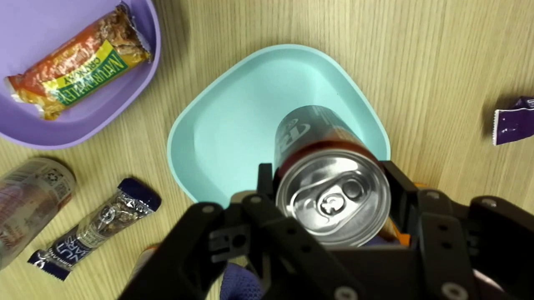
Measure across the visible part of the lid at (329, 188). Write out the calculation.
Real size ≈ 5.2 cm
Edges: (296, 162), (380, 228)
Size in the image = √((380 - 296)² + (228 - 162)²) = 107 px
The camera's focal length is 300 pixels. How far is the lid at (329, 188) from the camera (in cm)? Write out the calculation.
Distance = focal length × real size / size in the image = 300 × 5.2 / 107 = 14.6 cm
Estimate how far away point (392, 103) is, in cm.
29.8
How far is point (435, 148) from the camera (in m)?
0.321
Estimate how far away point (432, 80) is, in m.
0.291
